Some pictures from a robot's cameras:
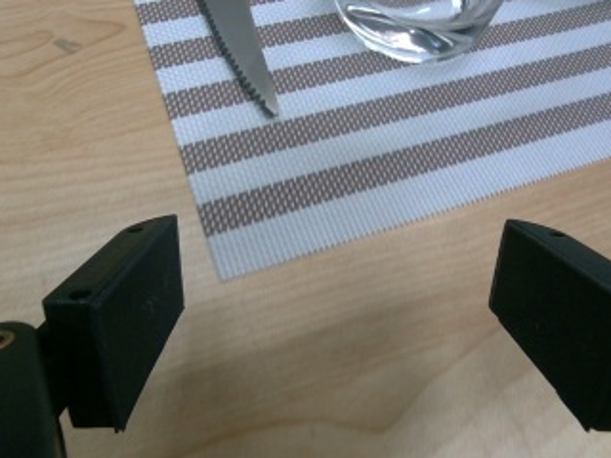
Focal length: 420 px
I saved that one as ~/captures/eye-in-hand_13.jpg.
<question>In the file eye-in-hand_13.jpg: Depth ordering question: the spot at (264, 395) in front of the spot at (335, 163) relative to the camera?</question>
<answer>Yep</answer>
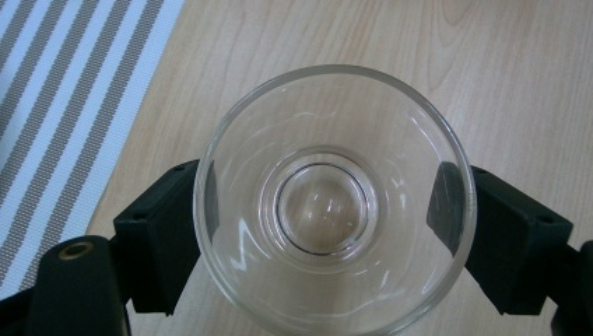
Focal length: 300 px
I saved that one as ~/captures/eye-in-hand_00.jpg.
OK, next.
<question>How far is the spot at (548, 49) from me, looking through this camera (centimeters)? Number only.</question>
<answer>18.1</answer>
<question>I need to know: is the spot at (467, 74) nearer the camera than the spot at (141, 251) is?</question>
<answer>Nope</answer>
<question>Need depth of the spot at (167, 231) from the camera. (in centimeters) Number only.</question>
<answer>7.1</answer>
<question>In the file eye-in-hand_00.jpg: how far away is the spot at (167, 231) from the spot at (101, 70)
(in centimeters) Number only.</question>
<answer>18.1</answer>
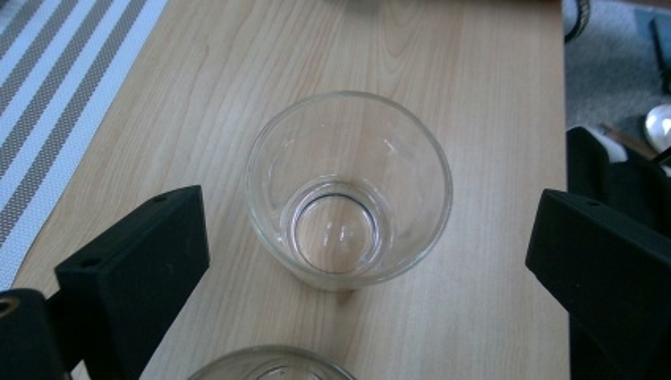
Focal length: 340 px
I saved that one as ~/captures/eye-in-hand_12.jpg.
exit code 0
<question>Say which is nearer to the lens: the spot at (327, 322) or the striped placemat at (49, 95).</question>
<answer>spot at (327, 322)</answer>
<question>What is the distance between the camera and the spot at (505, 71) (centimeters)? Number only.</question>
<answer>24.8</answer>
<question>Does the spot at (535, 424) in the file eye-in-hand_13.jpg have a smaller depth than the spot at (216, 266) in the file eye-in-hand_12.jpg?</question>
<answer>Yep</answer>
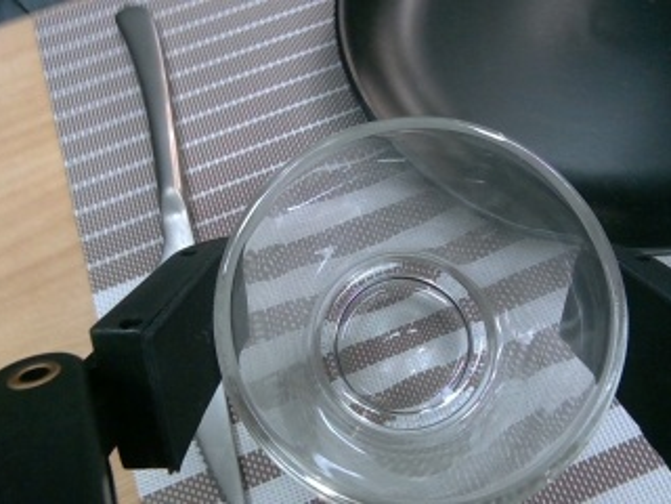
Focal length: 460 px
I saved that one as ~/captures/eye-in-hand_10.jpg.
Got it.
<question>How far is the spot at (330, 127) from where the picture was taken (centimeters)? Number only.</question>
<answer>19.5</answer>
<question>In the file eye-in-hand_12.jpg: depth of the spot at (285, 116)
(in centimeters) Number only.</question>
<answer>13.5</answer>
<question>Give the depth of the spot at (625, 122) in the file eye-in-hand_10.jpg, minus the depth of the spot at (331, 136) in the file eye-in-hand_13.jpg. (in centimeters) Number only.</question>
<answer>2.6</answer>
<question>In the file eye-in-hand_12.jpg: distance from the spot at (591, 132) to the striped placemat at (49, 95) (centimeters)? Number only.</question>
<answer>40.2</answer>
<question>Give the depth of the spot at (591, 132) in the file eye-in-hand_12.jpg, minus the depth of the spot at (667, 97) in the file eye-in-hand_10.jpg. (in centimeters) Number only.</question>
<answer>11.0</answer>
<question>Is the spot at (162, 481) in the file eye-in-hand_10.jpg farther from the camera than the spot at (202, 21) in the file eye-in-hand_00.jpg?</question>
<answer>Nope</answer>
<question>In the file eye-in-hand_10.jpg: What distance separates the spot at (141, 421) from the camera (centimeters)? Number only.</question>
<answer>7.0</answer>
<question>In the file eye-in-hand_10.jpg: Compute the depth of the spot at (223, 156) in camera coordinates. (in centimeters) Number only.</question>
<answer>19.7</answer>
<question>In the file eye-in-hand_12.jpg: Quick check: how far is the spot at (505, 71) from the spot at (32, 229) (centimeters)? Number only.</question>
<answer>31.6</answer>
